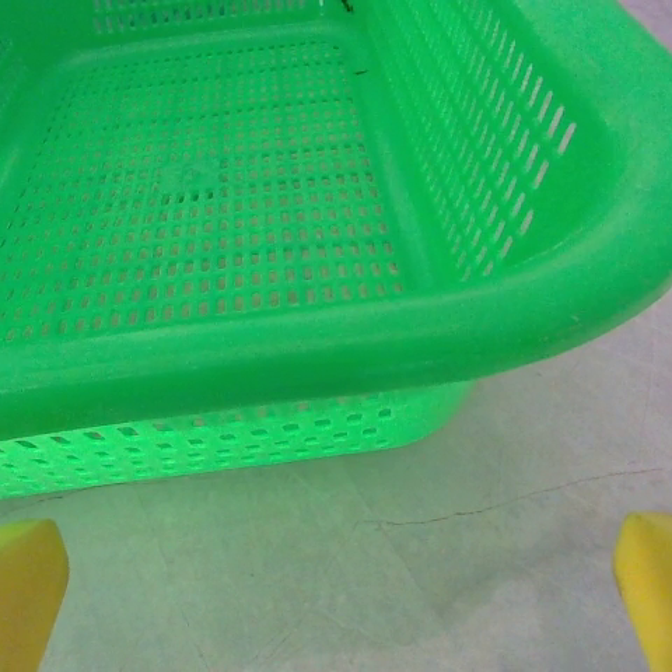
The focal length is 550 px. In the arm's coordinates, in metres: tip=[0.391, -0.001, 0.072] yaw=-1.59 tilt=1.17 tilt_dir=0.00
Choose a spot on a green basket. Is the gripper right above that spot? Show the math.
Green basket: at (308, 352)
Spot straight below the gripper: (352, 633)
Error right in the image ≈ -0.002 m
Error up in the image ≈ 0.013 m
Image right, in the arm's axes = (cos(yaw), sin(yaw)) = (cos(-1.59), sin(-1.59)) = (-0.019, -1.000)
Image up, in the arm's axes = (-sin(yaw), cos(yaw)) = (1.000, -0.019)
Move = error right · image right + error up · image up = -0.002 · (-0.019, -1.000) + 0.013 · (1.000, -0.019) = (0.013, 0.002) m
Target = tip + move = (0.391, -0.001) + (0.013, 0.002) = (0.404, 0.001) m
Length of the move = √(0.013² + 0.002²) = 0.013 m
Lined up (within 0.02 m)? 0.013 < 0.02, so yes
